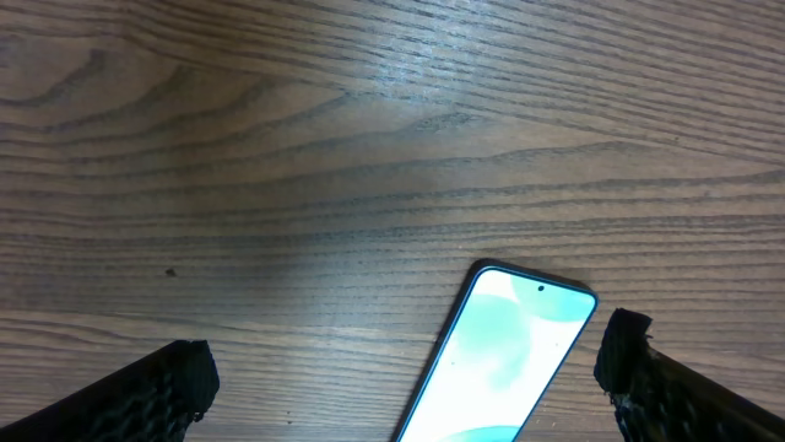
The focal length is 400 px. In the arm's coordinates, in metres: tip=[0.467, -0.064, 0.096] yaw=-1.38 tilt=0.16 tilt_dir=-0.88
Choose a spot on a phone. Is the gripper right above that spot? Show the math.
Phone: at (521, 312)
Where the gripper would land: (361, 214)
Offset right in the picture ≈ 0.084 m
Offset up in the picture ≈ -0.056 m
Picture right, in the arm's axes = (cos(yaw), sin(yaw)) = (cos(-1.38), sin(-1.38)) = (0.190, -0.982)
Picture up, in the arm's axes = (-sin(yaw), cos(yaw)) = (0.982, 0.190)
Move = offset right × picture right + offset up × picture up = 0.084 × (0.190, -0.982) + (-0.056) × (0.982, 0.190) = (-0.039, -0.093) m
New position = tip + move = (0.467, -0.064) + (-0.039, -0.093) = (0.428, -0.157) m
Length of the move = √((-0.039)² + (-0.093)²) = 0.101 m
Lined up (within 0.02 m)? 0.101 ≥ 0.02, so no
